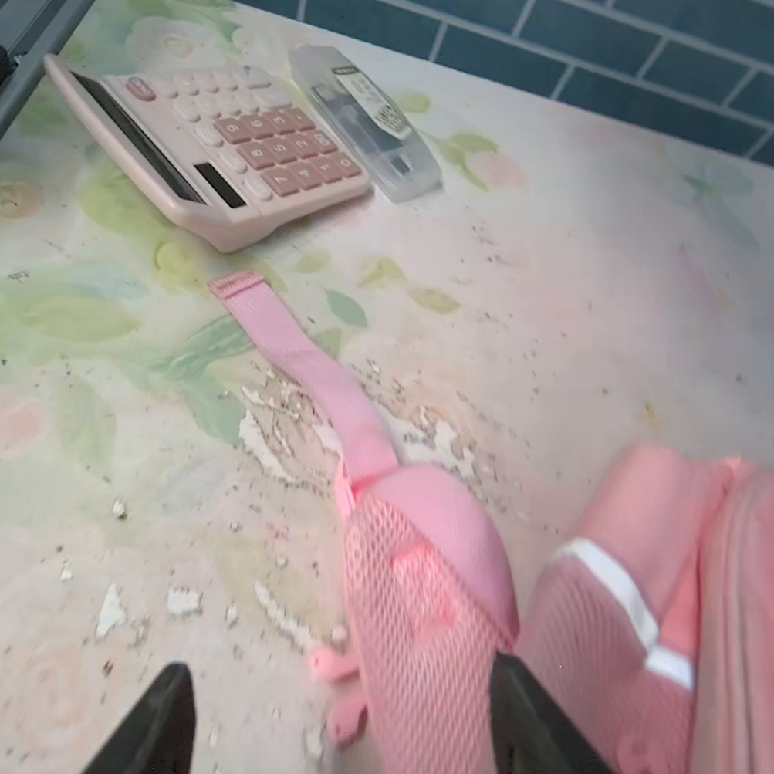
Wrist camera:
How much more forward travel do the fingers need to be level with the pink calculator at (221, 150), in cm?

24.4 centimeters along the approach axis.

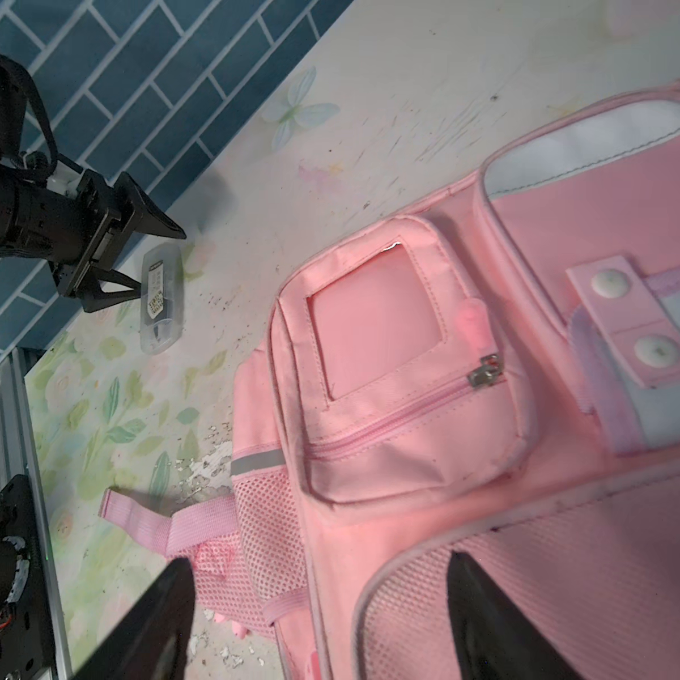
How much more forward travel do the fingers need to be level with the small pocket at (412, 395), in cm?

9.7 centimeters along the approach axis.

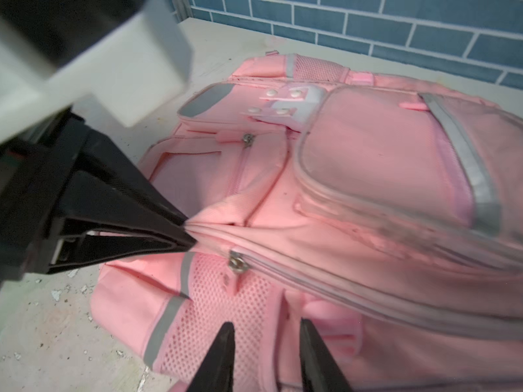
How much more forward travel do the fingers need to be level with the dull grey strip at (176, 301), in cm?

4.6 centimeters along the approach axis.

